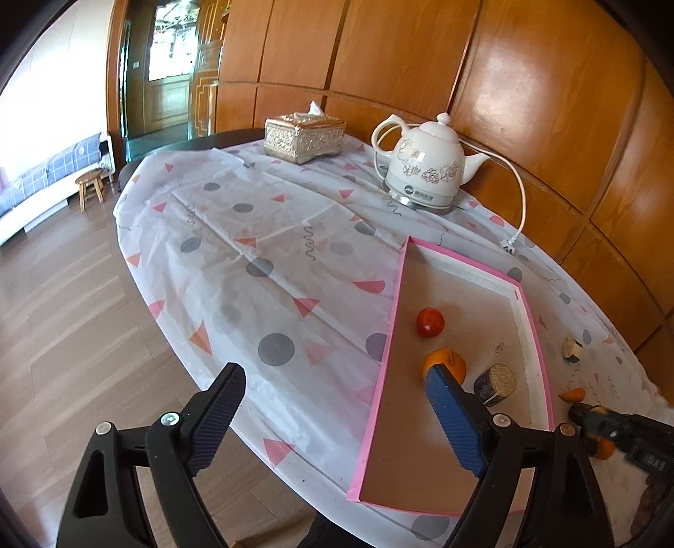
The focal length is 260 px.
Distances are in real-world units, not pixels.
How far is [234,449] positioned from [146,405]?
0.306 metres

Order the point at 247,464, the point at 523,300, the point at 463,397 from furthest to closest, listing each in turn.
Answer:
1. the point at 247,464
2. the point at 523,300
3. the point at 463,397

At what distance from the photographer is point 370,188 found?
483 millimetres

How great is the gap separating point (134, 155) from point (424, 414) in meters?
3.388

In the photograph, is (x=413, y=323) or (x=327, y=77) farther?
(x=327, y=77)

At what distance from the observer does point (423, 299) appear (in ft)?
0.933

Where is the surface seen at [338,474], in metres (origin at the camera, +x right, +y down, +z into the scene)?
(0.002, 0.137, 0.163)

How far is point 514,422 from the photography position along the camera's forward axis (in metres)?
0.063

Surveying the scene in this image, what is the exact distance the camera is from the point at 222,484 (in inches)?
19.83

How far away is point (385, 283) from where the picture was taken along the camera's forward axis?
0.298m

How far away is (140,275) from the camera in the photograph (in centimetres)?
25.4

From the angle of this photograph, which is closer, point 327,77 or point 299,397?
point 299,397

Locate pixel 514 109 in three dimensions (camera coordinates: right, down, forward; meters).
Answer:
(0.380, -0.388, 0.340)

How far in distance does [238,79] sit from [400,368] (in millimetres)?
1256

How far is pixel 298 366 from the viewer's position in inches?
8.12

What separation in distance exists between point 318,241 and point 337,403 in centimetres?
21.0

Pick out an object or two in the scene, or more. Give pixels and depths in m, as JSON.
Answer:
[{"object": "tissue box", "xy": [304, 137], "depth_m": 0.481}, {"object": "tray", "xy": [381, 379], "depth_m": 0.179}, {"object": "red tomato", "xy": [429, 322], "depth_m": 0.236}, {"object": "white kettle", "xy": [425, 173], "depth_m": 0.411}]

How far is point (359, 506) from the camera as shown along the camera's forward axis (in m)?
0.147
